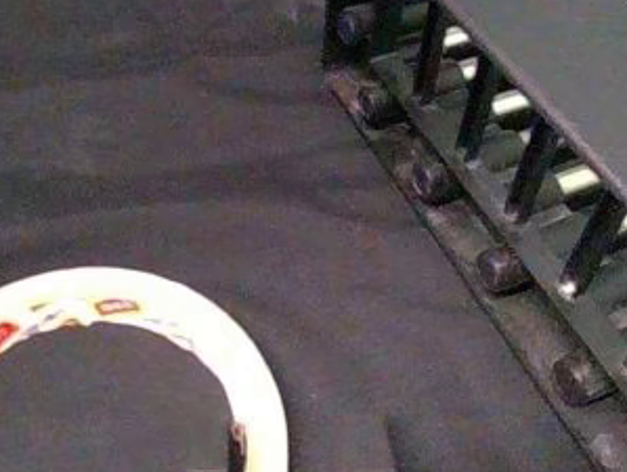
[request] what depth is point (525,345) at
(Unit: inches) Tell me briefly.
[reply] The photo places point (525,345) at a depth of 7.7 in.
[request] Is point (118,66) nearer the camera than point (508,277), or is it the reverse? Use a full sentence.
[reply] Of the two, point (118,66) and point (508,277), the one nearest the camera is point (508,277).
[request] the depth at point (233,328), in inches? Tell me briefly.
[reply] Point (233,328) sits 7.5 in from the camera.
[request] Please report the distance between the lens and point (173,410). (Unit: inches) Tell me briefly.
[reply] Along the camera's viewing axis, point (173,410) is 7.4 in out.
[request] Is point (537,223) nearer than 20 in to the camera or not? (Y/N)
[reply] Y.
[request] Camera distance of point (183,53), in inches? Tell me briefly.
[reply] The camera is separated from point (183,53) by 10.5 in.
